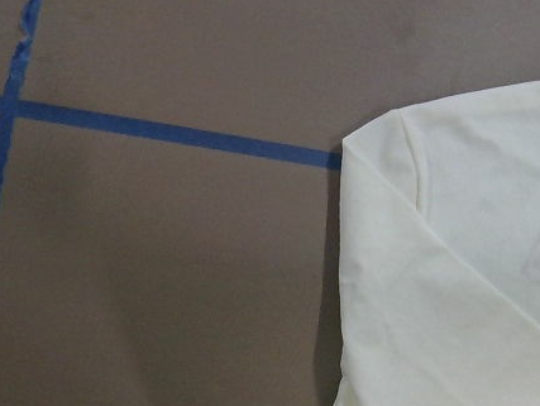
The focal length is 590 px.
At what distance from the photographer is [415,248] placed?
346 millimetres

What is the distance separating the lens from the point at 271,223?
0.337m

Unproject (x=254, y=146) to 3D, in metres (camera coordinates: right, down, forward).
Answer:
(-0.009, -0.033, 0.343)

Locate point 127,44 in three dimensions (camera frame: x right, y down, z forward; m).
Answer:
(-0.083, -0.091, 0.342)

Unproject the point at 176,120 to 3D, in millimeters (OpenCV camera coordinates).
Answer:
(-54, -47, 339)

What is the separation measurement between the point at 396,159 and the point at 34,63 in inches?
8.50

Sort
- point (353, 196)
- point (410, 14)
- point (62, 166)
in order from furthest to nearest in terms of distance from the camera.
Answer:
1. point (410, 14)
2. point (353, 196)
3. point (62, 166)

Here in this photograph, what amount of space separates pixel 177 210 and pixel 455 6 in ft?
0.703

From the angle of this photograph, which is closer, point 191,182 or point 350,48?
point 191,182

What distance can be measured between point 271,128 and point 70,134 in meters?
0.115

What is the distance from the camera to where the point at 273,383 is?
32.2cm

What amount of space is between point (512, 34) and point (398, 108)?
90 millimetres

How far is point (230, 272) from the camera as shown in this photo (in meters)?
0.329

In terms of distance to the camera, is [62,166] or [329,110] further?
[329,110]

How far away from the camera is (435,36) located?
0.372m

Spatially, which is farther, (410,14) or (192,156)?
(410,14)

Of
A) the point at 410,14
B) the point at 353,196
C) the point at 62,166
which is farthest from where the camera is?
the point at 410,14

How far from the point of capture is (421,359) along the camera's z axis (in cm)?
33.5

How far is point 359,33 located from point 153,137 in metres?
0.140

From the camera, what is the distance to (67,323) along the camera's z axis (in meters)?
0.311

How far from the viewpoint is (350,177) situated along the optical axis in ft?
1.142

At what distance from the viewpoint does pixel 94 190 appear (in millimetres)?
325

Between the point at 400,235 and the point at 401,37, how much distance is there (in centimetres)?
12.2
